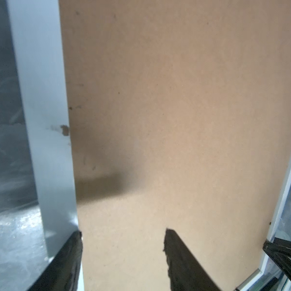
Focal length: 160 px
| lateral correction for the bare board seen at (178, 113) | Right. |
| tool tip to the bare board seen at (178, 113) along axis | 5 cm. |
